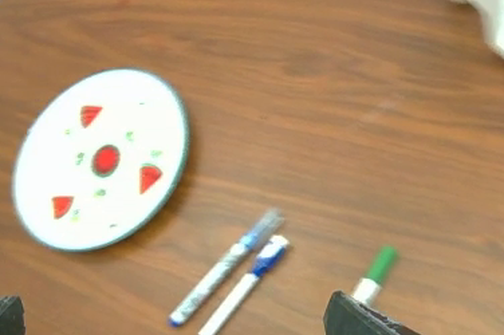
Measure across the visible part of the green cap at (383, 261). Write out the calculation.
Real size ≈ 3.1 cm
Endpoints: (373, 281), (391, 247)
Size in pixels = √((391 − 373)² + (281 − 247)²) = 38 px
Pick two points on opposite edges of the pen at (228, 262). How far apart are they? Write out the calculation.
Real size ≈ 13.5 cm
Endpoints: (170, 321), (279, 212)
Size in pixels = √((279 − 170)² + (321 − 212)²) = 154 px
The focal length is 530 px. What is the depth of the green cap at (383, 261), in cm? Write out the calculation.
Distance from the camera = focal length × real size / size in pixels = 530 × 3.1 / 38 = 43.2 cm
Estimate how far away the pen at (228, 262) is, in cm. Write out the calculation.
Distance from the camera = focal length × real size / size in pixels = 530 × 13.5 / 154 = 46.5 cm
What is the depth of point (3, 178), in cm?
62.5
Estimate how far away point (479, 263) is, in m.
0.382
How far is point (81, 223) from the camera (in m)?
0.541
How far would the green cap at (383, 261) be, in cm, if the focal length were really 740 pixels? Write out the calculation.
Distance from the camera = focal length × real size / size in pixels = 740 × 3.1 / 38 = 60.4 cm
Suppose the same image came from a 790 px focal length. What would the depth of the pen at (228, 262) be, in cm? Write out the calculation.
Distance from the camera = focal length × real size / size in pixels = 790 × 13.5 / 154 = 69.3 cm
